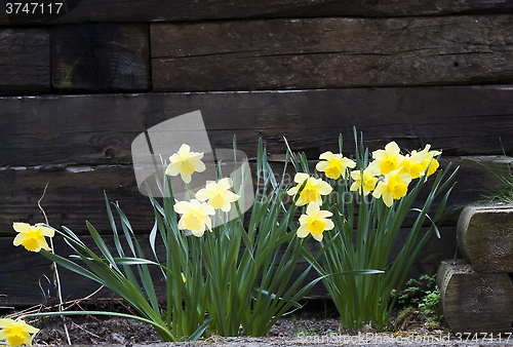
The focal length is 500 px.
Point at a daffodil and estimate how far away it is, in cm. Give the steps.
Pixel: (309, 189)
Endpoints: (290, 188), (332, 189)
Size in pixels = sqrt((332 - 290)^2 + (189 - 188)^2) = 42 px
Real size ≈ 7.5 cm
Distance = focal length * real size / size in pixels = 500 * 7.5 / 42 = 89.3 cm
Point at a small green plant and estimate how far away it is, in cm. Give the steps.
Pixel: (421, 303)
Endpoints: (403, 329), (429, 276)
Size in pixels = sqrt((429 - 403)^2 + (329 - 276)^2) = 59 px
Real size ≈ 13.4 cm
Distance = focal length * real size / size in pixels = 500 * 13.4 / 59 = 113.6 cm
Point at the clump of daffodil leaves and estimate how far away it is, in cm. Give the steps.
Pixel: (367, 223)
Endpoints: (347, 328), (386, 145)
Size in pixels = sqrt((386 - 347)^2 + (328 - 145)^2) = 187 px
Real size ≈ 36.7 cm
Distance = focal length * real size / size in pixels = 500 * 36.7 / 187 = 98.1 cm
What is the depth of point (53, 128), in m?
1.217
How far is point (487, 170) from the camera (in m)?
1.222
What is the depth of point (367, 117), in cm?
122.9
